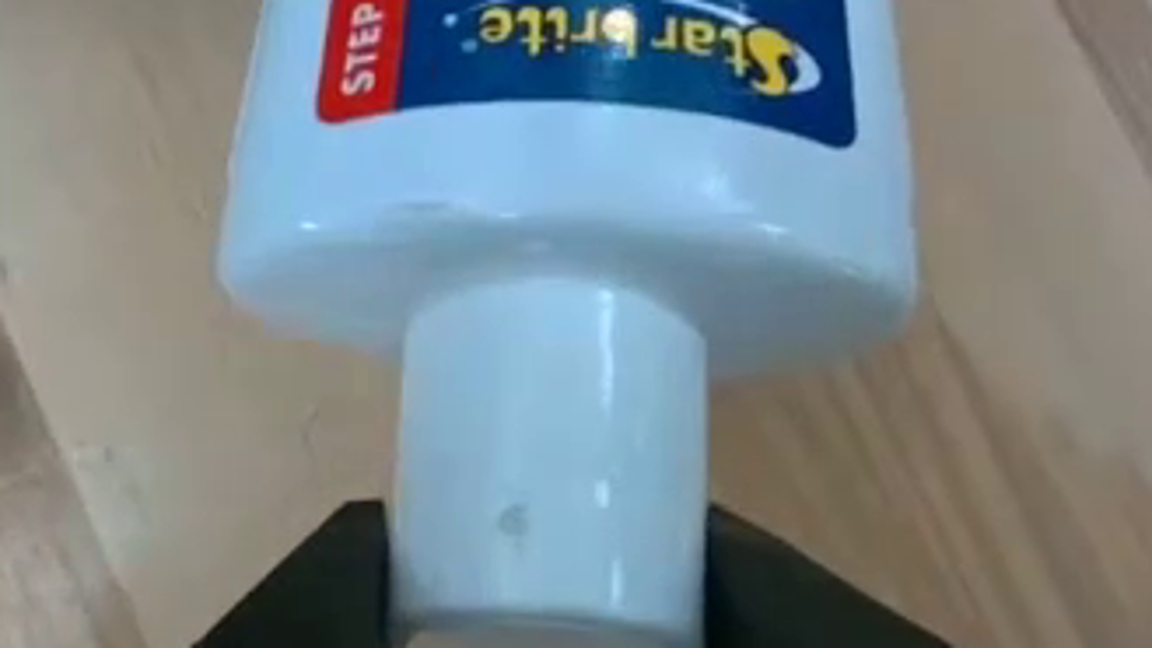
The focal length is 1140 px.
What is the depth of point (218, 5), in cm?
18.3
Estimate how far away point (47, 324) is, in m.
0.175
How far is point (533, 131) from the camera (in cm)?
9.4
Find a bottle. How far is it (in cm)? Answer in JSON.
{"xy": [576, 180], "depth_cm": 9.2}
